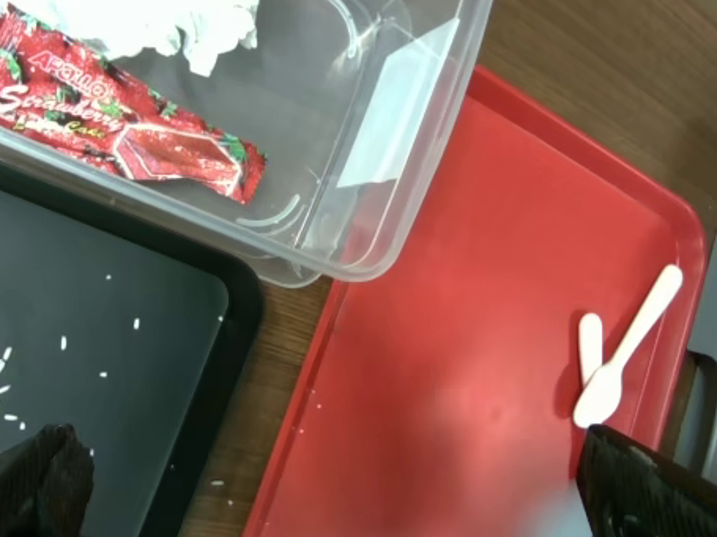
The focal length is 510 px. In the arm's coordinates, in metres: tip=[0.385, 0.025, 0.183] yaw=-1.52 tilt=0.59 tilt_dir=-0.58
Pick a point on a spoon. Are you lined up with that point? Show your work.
Spoon: at (598, 402)
Going straight down, the gripper lands at: (202, 337)
Error right in the image ~ 0.276 m
Error up in the image ~ -0.056 m
Image right, in the arm's axes = (cos(yaw), sin(yaw)) = (cos(-1.52), sin(-1.52)) = (0.051, -0.999)
Image up, in the arm's axes = (-sin(yaw), cos(yaw)) = (0.999, 0.051)
Move = error right * image right + error up * image up = 0.276 * (0.051, -0.999) + (-0.056) * (0.999, 0.051) = (-0.042, -0.279) m
Target = tip + move = (0.385, 0.025) + (-0.042, -0.279) = (0.343, -0.254) m
Distance to move = sqrt((-0.042)**2 + (-0.279)**2) = 0.282 m
Lined up (within 0.02 m)? 0.282 >= 0.02, so no
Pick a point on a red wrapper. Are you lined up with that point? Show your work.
Red wrapper: at (44, 88)
Going straight down, the gripper lands at: (202, 337)
Error right in the image ~ -0.074 m
Error up in the image ~ 0.119 m
Image right, in the arm's axes = (cos(yaw), sin(yaw)) = (cos(-1.52), sin(-1.52)) = (0.051, -0.999)
Image up, in the arm's axes = (-sin(yaw), cos(yaw)) = (0.999, 0.051)
Move = error right * image right + error up * image up = -0.074 * (0.051, -0.999) + 0.119 * (0.999, 0.051) = (0.115, 0.080) m
Target = tip + move = (0.385, 0.025) + (0.115, 0.080) = (0.500, 0.105) m
Distance to move = sqrt(0.115**2 + 0.080**2) = 0.140 m
Lined up (within 0.02 m)? 0.140 >= 0.02, so no
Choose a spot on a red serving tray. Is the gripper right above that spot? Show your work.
Red serving tray: at (430, 440)
Going straight down, the gripper lands at: (202, 337)
Error right in the image ~ 0.145 m
Error up in the image ~ -0.071 m
Image right, in the arm's axes = (cos(yaw), sin(yaw)) = (cos(-1.52), sin(-1.52)) = (0.051, -0.999)
Image up, in the arm's axes = (-sin(yaw), cos(yaw)) = (0.999, 0.051)
Move = error right * image right + error up * image up = 0.145 * (0.051, -0.999) + (-0.071) * (0.999, 0.051) = (-0.064, -0.148) m
Target = tip + move = (0.385, 0.025) + (-0.064, -0.148) = (0.321, -0.123) m
Distance to move = sqrt((-0.064)**2 + (-0.148)**2) = 0.161 m
Lined up (within 0.02 m)? 0.161 >= 0.02, so no
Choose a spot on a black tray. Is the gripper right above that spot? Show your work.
Black tray: at (59, 240)
Going straight down, the gripper lands at: (202, 337)
Error right in the image ~ -0.069 m
Error up in the image ~ 0.050 m
Image right, in the arm's axes = (cos(yaw), sin(yaw)) = (cos(-1.52), sin(-1.52)) = (0.051, -0.999)
Image up, in the arm's axes = (-sin(yaw), cos(yaw)) = (0.999, 0.051)
Move = error right * image right + error up * image up = -0.069 * (0.051, -0.999) + 0.050 * (0.999, 0.051) = (0.046, 0.071) m
Target = tip + move = (0.385, 0.025) + (0.046, 0.071) = (0.431, 0.096) m
Distance to move = sqrt(0.046**2 + 0.071**2) = 0.085 m
Lined up (within 0.02 m)? 0.085 >= 0.02, so no
